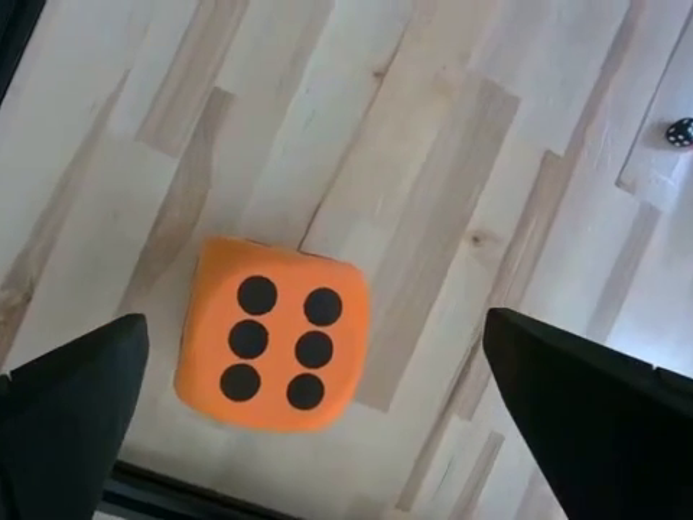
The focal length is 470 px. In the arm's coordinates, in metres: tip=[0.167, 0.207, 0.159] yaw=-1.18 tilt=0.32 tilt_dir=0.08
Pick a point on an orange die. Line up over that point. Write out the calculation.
Orange die: pixel (277, 317)
Where the gripper would land: (285, 288)
Offset right in the image ≈ -0.003 m
Offset up in the image ≈ -0.013 m
Image right, in the arm's axes = (cos(yaw), sin(yaw)) = (cos(-1.18), sin(-1.18)) = (0.381, -0.925)
Image up, in the arm's axes = (-sin(yaw), cos(yaw)) = (0.925, 0.381)
Move = offset right × image right + offset up × image up = -0.003 × (0.381, -0.925) + (-0.013) × (0.925, 0.381) = (-0.013, -0.002) m
Goal = tip + move = (0.167, 0.207) + (-0.013, -0.002) = (0.154, 0.205) m
Length of the move = √((-0.013)² + (-0.002)²) = 0.013 m
Lined up before the move (within 0.02 m)? 0.013 < 0.02, so yes
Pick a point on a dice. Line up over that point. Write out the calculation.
Dice: pixel (685, 132)
Where the gripper would land: (285, 288)
Offset right in the image ≈ 0.275 m
Offset up in the image ≈ 0.092 m
Image right, in the arm's axes = (cos(yaw), sin(yaw)) = (cos(-1.18), sin(-1.18)) = (0.381, -0.925)
Image up, in the arm's axes = (-sin(yaw), cos(yaw)) = (0.925, 0.381)
Move = offset right × image right + offset up × image up = 0.275 × (0.381, -0.925) + 0.092 × (0.925, 0.381) = (0.190, -0.219) m
Goal = tip + move = (0.167, 0.207) + (0.190, -0.219) = (0.357, -0.012) m
Length of the move = √(0.190² + (-0.219)²) = 0.290 m
Lined up before the move (within 0.02 m)? 0.290 ≥ 0.02, so no
